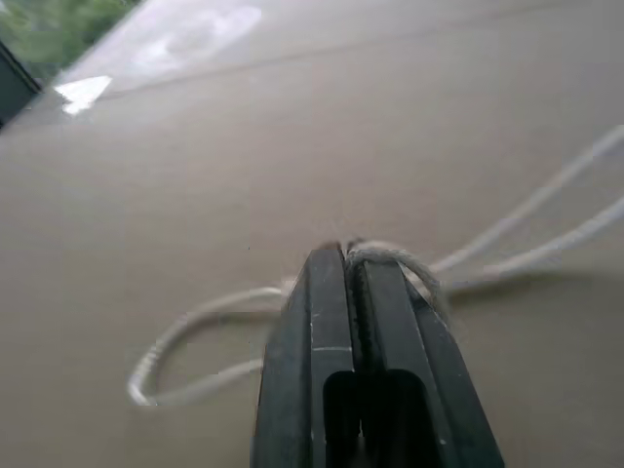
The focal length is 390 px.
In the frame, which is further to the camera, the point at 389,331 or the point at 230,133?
the point at 230,133

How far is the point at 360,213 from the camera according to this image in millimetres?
119

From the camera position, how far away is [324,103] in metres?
0.172

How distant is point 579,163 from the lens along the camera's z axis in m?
0.104

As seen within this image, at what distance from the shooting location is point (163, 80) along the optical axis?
0.858 ft

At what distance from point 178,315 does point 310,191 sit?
59mm

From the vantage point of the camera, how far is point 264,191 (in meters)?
0.143

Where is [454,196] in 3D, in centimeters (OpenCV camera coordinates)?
(4.1, -1.2, 11.0)

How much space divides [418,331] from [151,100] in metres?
0.240

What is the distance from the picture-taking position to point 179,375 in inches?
3.95

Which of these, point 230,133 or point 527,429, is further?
point 230,133

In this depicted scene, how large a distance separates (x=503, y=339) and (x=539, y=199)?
1.70 inches

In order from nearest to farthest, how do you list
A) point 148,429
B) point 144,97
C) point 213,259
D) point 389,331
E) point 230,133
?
point 389,331
point 148,429
point 213,259
point 230,133
point 144,97

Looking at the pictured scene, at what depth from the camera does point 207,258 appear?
129 millimetres

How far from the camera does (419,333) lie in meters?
0.066

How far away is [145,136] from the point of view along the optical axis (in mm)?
210

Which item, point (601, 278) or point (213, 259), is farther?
point (213, 259)

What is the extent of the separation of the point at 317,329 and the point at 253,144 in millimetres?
120

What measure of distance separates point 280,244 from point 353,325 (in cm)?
5.6

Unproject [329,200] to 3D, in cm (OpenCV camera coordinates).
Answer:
(0.5, -1.2, 12.8)

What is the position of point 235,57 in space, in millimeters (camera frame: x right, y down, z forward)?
(-50, -116, 245)

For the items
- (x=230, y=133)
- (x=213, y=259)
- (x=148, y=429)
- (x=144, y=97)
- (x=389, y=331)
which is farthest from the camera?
(x=144, y=97)

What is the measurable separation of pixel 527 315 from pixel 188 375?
0.083 meters
